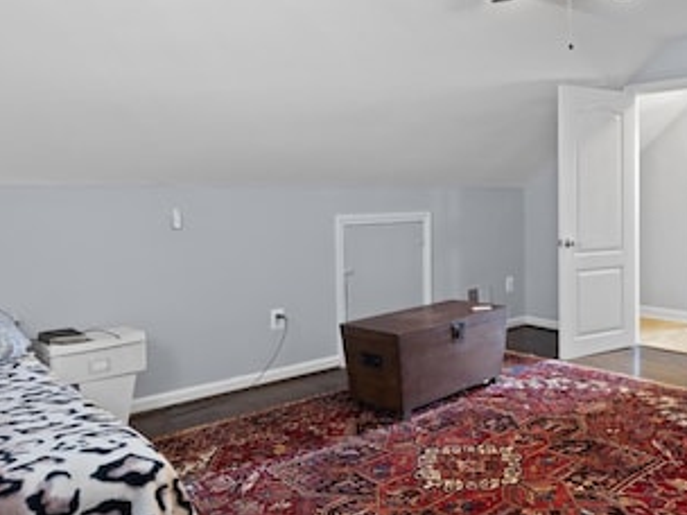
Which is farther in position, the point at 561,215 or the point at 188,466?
the point at 561,215

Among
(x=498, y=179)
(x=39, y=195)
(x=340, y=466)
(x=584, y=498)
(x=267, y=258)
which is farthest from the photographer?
(x=498, y=179)

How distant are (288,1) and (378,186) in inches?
83.9

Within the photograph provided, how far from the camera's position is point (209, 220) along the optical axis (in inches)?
175

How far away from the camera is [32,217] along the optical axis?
12.9 ft

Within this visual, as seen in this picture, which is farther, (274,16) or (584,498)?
(274,16)

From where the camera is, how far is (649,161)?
6.40m

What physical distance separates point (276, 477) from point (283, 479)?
1.7 inches

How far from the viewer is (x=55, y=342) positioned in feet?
12.1

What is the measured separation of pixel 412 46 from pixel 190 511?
266 cm

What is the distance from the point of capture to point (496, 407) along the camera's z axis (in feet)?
12.6

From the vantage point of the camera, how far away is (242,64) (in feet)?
11.6

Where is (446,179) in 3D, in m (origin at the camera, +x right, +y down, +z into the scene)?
(0.85, -0.64, 5.42)

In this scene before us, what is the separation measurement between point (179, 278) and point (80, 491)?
238cm

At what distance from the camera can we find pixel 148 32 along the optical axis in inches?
125

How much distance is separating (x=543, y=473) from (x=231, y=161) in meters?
2.53

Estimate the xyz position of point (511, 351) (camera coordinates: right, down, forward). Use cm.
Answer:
(131, 71, 517)

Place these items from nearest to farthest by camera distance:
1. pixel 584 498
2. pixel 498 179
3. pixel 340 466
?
pixel 584 498 < pixel 340 466 < pixel 498 179

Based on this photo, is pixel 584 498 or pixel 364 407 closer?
pixel 584 498

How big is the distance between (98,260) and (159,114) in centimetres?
96

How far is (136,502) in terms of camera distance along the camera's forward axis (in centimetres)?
207

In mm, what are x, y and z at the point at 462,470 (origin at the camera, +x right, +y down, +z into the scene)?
(540, 932, 3056)

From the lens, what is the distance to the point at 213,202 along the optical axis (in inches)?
175
